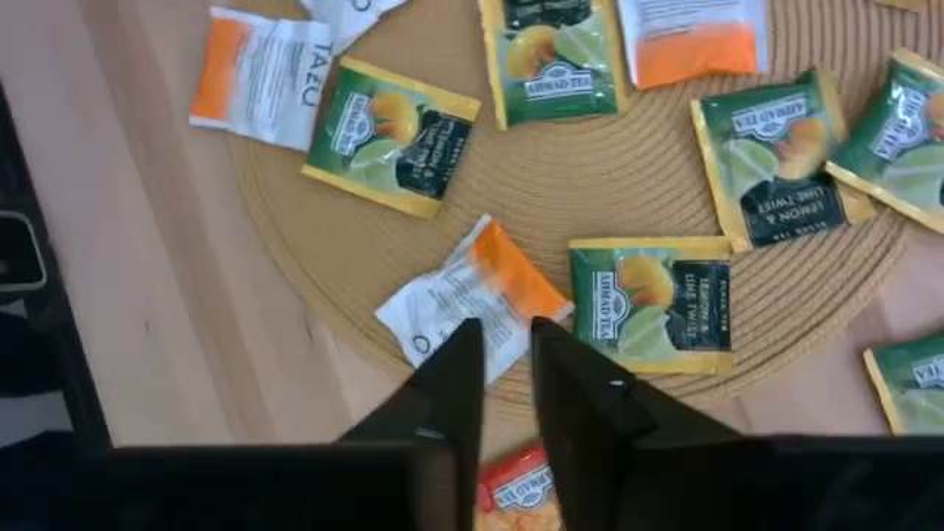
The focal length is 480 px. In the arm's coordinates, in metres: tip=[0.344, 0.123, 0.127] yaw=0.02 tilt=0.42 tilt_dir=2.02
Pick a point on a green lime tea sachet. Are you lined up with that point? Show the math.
Green lime tea sachet: at (890, 160)
Where the gripper would land: (539, 307)
Error right in the picture ~ 0.159 m
Error up in the picture ~ 0.070 m
Picture right, in the arm's axes = (cos(yaw), sin(yaw)) = (cos(0.02), sin(0.02)) = (1.000, 0.020)
Picture up, in the arm's axes = (-sin(yaw), cos(yaw)) = (-0.020, 1.000)
Move = error right * picture right + error up * picture up = 0.159 * (1.000, 0.020) + 0.070 * (-0.020, 1.000) = (0.158, 0.073) m
New position = tip + move = (0.344, 0.123) + (0.158, 0.073) = (0.502, 0.196) m
Length of the move = sqrt(0.158**2 + 0.073**2) = 0.174 m
Lined up (within 0.02 m)? 0.174 >= 0.02, so no
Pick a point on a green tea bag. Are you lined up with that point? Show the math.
Green tea bag: at (906, 363)
Where the gripper would land: (539, 307)
Error right in the picture ~ 0.169 m
Error up in the picture ~ -0.024 m
Picture right, in the arm's axes = (cos(yaw), sin(yaw)) = (cos(0.02), sin(0.02)) = (1.000, 0.020)
Picture up, in the arm's axes = (-sin(yaw), cos(yaw)) = (-0.020, 1.000)
Move = error right * picture right + error up * picture up = 0.169 * (1.000, 0.020) + (-0.024) * (-0.020, 1.000) = (0.169, -0.021) m
New position = tip + move = (0.344, 0.123) + (0.169, -0.021) = (0.513, 0.102) m
Length of the move = sqrt(0.169**2 + (-0.021)**2) = 0.170 m
Lined up (within 0.02 m)? 0.170 >= 0.02, so no
